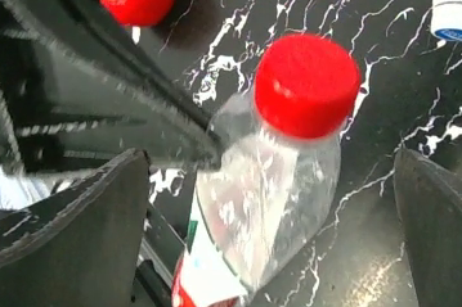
Pushing the white cap seen at 456,10 rightward: does that bring it nearer the image centre?
no
If the robot turns its camera a little to the right, does the white cap seen at 456,10 move toward the middle of the view?
yes
Which is safer from a crop that removes the bottom part of the photo, the red cap seen at 306,82 or the white cap seen at 456,10?
the white cap
Treating the picture as a map oriented with south at the top, which is further south: the bottle seen at 261,207 or the white cap seen at 456,10?
the white cap
